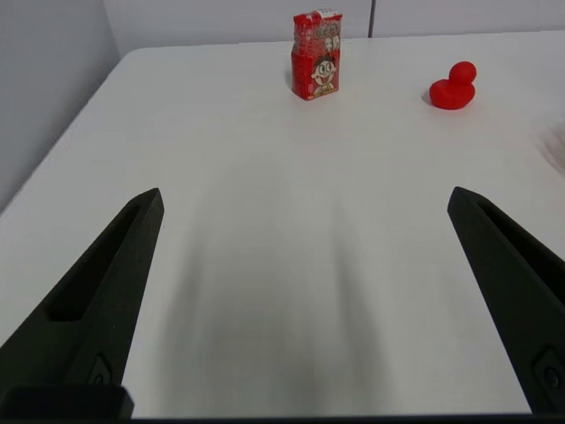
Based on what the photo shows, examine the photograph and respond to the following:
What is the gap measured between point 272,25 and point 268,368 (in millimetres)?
523

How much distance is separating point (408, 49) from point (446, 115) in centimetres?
18.2

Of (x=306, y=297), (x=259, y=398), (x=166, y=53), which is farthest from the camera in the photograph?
(x=166, y=53)

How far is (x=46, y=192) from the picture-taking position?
0.345 meters

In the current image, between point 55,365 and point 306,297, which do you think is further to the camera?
point 306,297

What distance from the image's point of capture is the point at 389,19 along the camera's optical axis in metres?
0.573

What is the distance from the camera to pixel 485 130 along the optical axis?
38.5cm

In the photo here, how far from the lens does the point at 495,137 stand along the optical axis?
0.375 meters

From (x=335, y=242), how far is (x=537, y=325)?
8.12 inches

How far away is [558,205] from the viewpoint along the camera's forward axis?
0.303 metres

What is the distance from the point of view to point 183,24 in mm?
584

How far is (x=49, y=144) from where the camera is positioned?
41.8 cm

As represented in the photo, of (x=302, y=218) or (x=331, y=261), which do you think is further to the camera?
(x=302, y=218)

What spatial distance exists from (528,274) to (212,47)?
22.95 inches

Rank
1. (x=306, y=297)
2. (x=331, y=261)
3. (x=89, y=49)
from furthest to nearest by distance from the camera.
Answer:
1. (x=89, y=49)
2. (x=331, y=261)
3. (x=306, y=297)

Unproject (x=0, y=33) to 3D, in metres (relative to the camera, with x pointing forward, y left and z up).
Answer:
(0.353, 0.263, 0.166)

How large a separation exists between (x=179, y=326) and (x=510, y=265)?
0.202 m

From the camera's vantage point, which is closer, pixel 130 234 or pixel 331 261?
pixel 130 234

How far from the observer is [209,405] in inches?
8.07

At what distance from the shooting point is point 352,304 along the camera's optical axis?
0.808 feet

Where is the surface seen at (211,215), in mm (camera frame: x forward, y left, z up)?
(312, 58, -3)

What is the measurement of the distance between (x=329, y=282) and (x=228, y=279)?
0.070 m

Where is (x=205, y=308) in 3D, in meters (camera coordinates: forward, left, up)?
(0.249, 0.051, -0.064)
